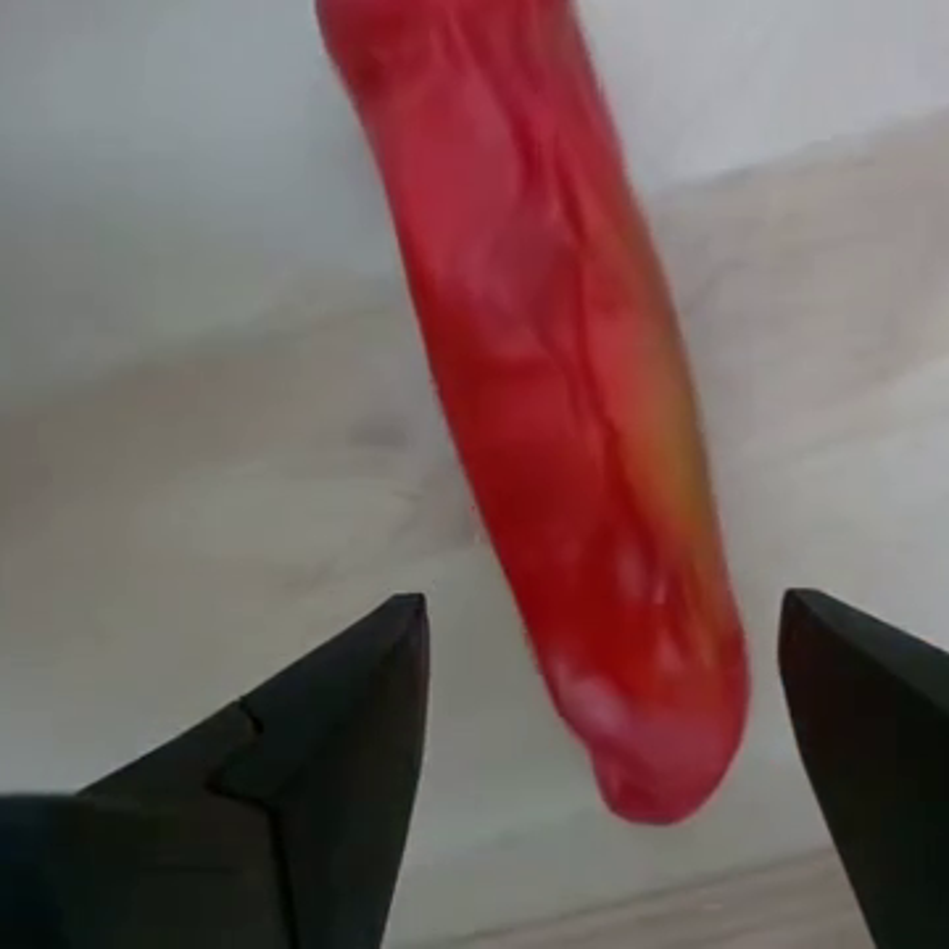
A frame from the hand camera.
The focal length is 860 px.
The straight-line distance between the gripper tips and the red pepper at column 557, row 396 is 3.1 centimeters.
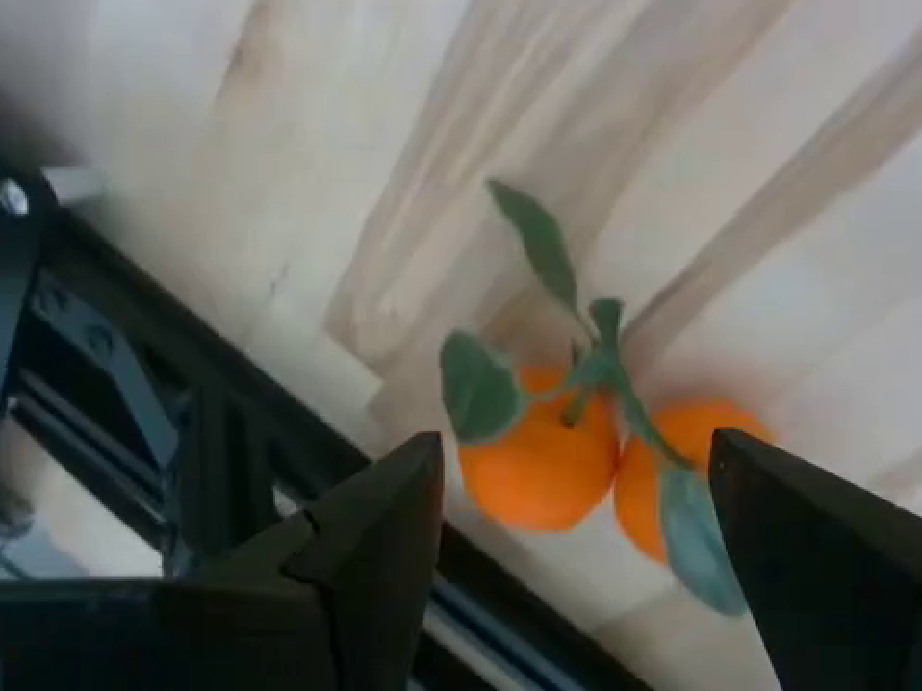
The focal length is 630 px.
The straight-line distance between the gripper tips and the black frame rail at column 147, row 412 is 15.6 centimeters.
